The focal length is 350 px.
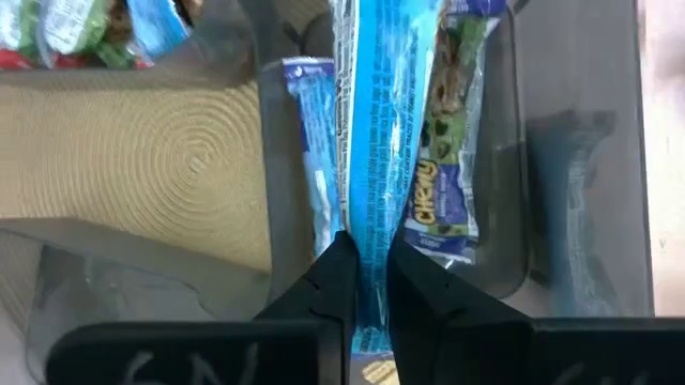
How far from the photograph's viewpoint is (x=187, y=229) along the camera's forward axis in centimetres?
22.4

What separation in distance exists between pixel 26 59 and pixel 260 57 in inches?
4.90

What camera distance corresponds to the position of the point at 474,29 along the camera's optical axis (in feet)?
0.558

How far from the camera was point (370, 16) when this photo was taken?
0.095 meters

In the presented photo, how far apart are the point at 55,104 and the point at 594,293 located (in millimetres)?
343

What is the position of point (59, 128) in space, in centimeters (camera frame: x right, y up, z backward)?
(-19.1, 4.2, -23.5)

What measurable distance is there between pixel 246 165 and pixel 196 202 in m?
0.042

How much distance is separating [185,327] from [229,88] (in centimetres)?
20.2

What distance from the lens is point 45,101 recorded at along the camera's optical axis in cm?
23.6

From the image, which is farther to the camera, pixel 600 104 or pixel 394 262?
pixel 600 104

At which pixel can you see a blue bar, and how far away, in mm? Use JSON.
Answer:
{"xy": [373, 127], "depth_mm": 95}

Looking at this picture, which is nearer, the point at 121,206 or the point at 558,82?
the point at 558,82

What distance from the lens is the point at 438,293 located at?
0.068m

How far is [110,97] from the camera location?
0.747 feet

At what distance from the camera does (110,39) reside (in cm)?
19.3

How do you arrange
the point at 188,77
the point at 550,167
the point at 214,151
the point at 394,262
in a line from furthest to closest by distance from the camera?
the point at 214,151
the point at 188,77
the point at 550,167
the point at 394,262

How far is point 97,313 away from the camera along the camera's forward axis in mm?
233

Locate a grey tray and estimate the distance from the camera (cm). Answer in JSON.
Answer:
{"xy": [501, 160], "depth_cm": 19.0}

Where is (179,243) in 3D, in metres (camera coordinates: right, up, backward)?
(-0.104, -0.034, -0.225)
